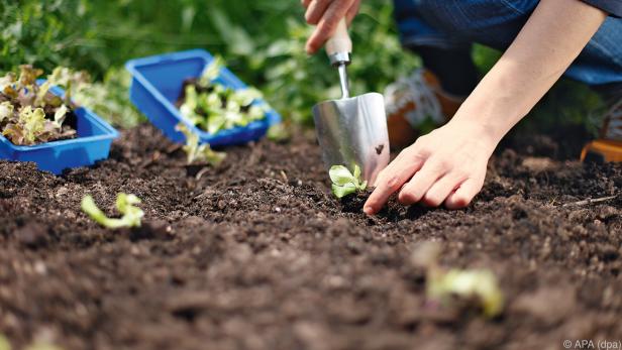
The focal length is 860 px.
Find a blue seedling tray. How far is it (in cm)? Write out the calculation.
Pixel: (168, 90)
Edge pixels: (125, 66), (263, 134)
Size in pixels = √((263 - 125)² + (134 - 66)²) = 154 px
Real size ≈ 20.6 cm
Distance from the camera = focal length · real size / size in pixels = 860 · 20.6 / 154 = 115.0 cm
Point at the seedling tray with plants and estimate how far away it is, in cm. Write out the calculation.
Pixel: (199, 98)
Edge pixels: (126, 66), (274, 124)
Size in pixels = √((274 - 126)² + (124 - 66)²) = 159 px
Real size ≈ 20.9 cm
Distance from the camera = focal length · real size / size in pixels = 860 · 20.9 / 159 = 113.0 cm
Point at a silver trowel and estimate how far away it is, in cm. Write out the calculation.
Pixel: (351, 120)
Edge pixels: (339, 23), (368, 183)
Size in pixels = √((368 - 339)² + (183 - 23)²) = 163 px
Real size ≈ 17.8 cm
Distance from the camera = focal length · real size / size in pixels = 860 · 17.8 / 163 = 93.9 cm
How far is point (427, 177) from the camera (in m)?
0.85
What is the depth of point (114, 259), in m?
0.75
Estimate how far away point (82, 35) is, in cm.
114.5
